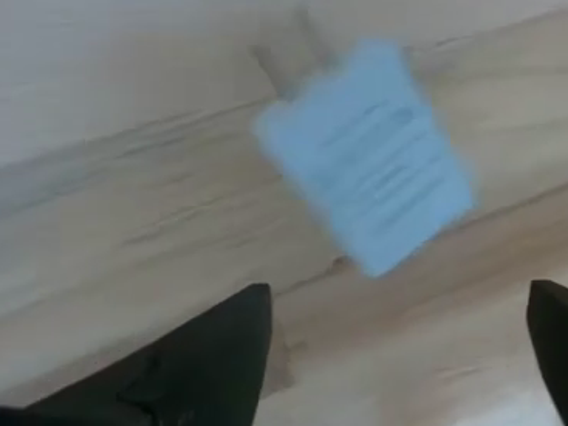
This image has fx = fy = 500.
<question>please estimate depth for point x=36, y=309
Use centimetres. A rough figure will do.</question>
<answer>~14 centimetres.</answer>
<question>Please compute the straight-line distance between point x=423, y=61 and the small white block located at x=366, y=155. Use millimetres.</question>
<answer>~38 millimetres.</answer>
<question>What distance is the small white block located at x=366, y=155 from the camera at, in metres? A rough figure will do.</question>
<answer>~0.11 metres.</answer>
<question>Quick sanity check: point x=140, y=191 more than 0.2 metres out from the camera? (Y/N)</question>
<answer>N.</answer>
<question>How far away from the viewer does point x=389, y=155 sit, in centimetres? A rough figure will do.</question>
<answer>~11 centimetres.</answer>
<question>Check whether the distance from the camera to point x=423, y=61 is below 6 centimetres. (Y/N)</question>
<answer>N.</answer>
